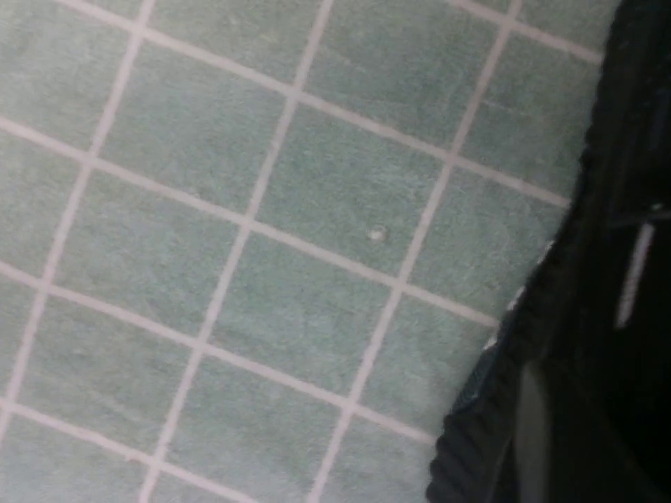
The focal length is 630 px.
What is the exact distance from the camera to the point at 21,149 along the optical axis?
0.619 feet

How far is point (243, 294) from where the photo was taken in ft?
0.607

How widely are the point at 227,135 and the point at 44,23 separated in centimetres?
6.3

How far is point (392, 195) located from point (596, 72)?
0.065 m

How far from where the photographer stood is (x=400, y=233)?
18.1 cm

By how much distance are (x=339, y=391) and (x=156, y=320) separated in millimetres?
58

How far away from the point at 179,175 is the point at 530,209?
3.95 inches

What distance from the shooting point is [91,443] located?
0.634ft

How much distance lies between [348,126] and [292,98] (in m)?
0.018

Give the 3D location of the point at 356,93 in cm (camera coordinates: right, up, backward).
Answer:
(0.6, 4.4, -17.9)

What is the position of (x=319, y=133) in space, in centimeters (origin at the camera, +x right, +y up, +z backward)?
(-0.4, 3.4, -18.0)

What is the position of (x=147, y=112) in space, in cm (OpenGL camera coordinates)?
(-5.4, 4.0, -18.4)

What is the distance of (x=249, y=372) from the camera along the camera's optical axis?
0.187 metres

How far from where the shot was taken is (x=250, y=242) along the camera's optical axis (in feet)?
0.602

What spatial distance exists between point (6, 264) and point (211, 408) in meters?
0.074

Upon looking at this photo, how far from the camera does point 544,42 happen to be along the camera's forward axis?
0.573 ft

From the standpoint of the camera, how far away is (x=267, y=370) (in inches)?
7.36

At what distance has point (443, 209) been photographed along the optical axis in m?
0.179
